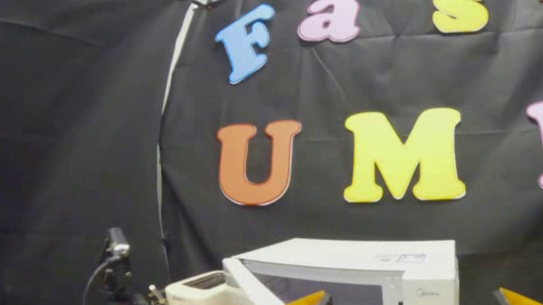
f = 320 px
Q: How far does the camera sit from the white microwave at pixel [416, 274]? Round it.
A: Somewhere near 16in.
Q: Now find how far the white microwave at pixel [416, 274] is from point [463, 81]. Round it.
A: I get 28in.
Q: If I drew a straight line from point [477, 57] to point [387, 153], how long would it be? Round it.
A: About 18in.
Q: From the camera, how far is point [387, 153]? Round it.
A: I'd say 35in.
